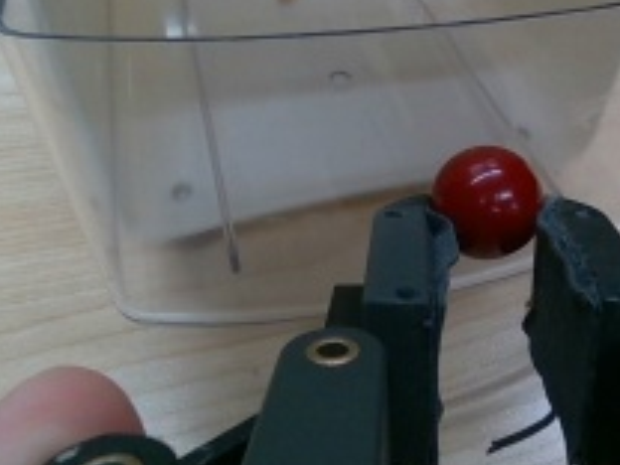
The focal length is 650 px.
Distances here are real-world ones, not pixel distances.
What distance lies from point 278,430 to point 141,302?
0.321 feet

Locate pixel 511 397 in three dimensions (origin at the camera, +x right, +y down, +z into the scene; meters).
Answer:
(0.048, 0.040, 0.149)

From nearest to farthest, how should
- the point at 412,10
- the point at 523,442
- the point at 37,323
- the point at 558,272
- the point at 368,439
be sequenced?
the point at 368,439 → the point at 558,272 → the point at 523,442 → the point at 37,323 → the point at 412,10

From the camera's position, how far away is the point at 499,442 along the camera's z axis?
0.142 metres

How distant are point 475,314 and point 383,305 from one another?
9.3 cm

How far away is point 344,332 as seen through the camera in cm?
7.8

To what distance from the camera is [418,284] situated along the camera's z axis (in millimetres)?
81

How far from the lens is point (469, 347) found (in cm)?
15.8

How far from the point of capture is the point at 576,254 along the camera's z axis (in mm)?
85

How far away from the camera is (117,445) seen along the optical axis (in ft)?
0.215

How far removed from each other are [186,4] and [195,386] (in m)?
0.172

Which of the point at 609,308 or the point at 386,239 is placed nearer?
the point at 609,308

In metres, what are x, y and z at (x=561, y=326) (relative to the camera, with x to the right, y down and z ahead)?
(0.034, 0.013, 0.084)

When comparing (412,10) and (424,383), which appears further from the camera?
(412,10)

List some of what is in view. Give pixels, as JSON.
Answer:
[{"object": "clear drawer", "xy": [236, 108]}]

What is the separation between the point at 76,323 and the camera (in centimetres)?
16.7

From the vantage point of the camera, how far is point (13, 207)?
19.2 centimetres
